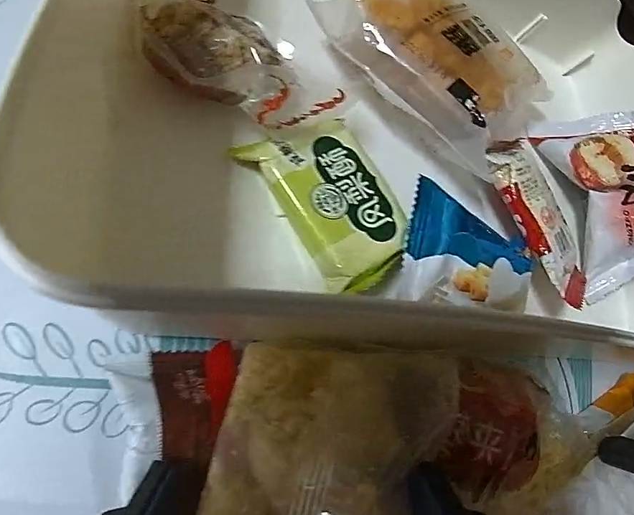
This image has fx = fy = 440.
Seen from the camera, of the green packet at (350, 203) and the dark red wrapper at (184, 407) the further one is the green packet.
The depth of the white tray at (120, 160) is 0.142 meters.
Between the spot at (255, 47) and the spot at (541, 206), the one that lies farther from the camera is the spot at (541, 206).
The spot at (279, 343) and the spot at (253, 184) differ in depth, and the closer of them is the spot at (279, 343).
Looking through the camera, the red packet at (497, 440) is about 0.121 meters away.
